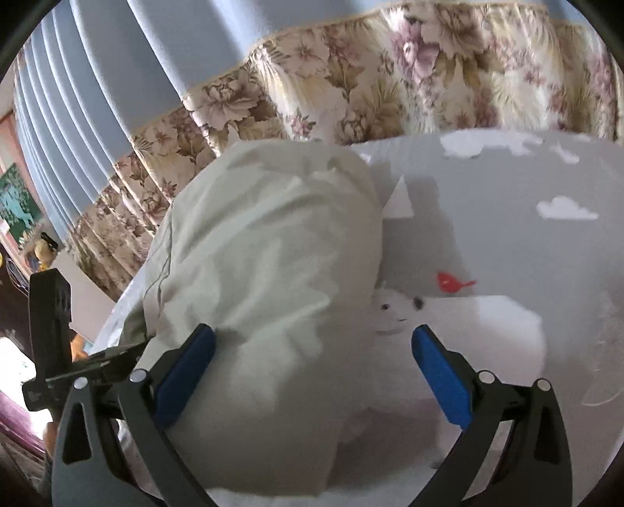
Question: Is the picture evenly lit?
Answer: No, soft shadows fall across the bed and a bright patch shows at the lower left.

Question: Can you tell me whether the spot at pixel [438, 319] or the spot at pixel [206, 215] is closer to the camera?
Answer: The spot at pixel [438, 319], it seems.

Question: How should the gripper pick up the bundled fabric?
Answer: Pinch a loose fold and lift gently.

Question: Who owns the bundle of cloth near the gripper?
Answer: Can't tell from the photo.

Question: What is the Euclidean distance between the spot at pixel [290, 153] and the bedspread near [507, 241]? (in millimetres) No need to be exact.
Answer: Straight line: 191 mm.

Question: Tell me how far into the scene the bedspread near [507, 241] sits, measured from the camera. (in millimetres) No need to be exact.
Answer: 146 mm or so.

